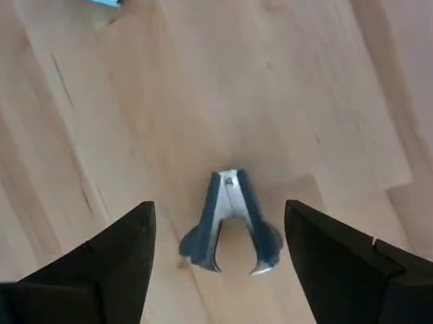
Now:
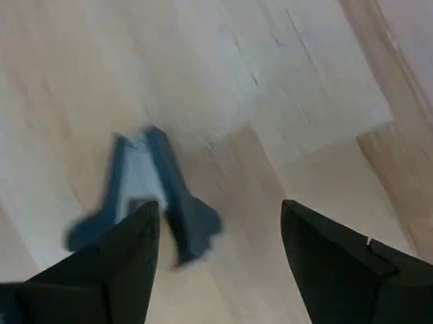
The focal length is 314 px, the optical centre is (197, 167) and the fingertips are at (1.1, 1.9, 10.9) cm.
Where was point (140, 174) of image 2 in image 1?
[233, 204]
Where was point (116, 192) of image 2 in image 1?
[211, 215]
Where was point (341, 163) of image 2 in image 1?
[373, 206]
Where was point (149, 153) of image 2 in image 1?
[235, 186]
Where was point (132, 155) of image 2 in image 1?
[221, 186]
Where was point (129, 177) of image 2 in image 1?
[220, 203]
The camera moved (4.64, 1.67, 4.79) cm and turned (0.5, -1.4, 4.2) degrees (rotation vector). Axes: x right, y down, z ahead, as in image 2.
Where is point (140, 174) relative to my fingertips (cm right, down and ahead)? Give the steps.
Match in image 1: (233, 204)
Lens distortion: small
Without the rotation = (233, 204) rotated by (-0.5, 1.4, -4.2) degrees = (244, 204)
Disparity in x = 244 − 140 = 104 px
Pixels from centre = 244 − 197 = 47 px
Depth = (focal length × move right − pixels from centre × move ahead) ÷ disparity = (314 × 4.64 − 47 × 4.79) ÷ 104 = (1456.96 − 225.13) ÷ 104 = 1231.83 ÷ 104 = 11.8 cm
Right of the camera = (x − centre x) × depth ÷ focal length = (140 − 197) × 11.8 ÷ 314 = -2.1 cm
Down from the camera = (y − centre y) × depth ÷ focal length = (174 − 167) × 11.8 ÷ 314 = 0.3 cm
Offset = (right, down, depth) − fingertips = (-2.1, 0.3, 11.8) − (1.1, 1.9, 10.9) = (-3.2, -1.6, 0.9) cm
Between the fingers? maybe
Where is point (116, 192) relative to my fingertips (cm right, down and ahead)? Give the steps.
Match in image 1: (211, 215)
Lens distortion: small
Without the rotation = (211, 215) rotated by (-0.5, 1.4, -4.2) degrees = (222, 216)
Disparity in x = 222 − 116 = 106 px
Pixels from centre = 222 − 197 = 25 px
Depth = (focal length × move right − pixels from centre × move ahead) ÷ disparity = (314 × 4.64 − 25 × 4.79) ÷ 106 = (1456.96 − 119.75) ÷ 106 = 1337.21 ÷ 106 = 12.6 cm
Right of the camera = (x − centre x) × depth ÷ focal length = (116 − 197) × 12.6 ÷ 314 = -3.3 cm
Down from the camera = (y − centre y) × depth ÷ focal length = (192 − 167) × 12.6 ÷ 314 = 1.0 cm
Offset = (right, down, depth) − fingertips = (-3.3, 1.0, 12.6) − (1.1, 1.9, 10.9) = (-4.4, -0.9, 1.7) cm
Between the fingers? no
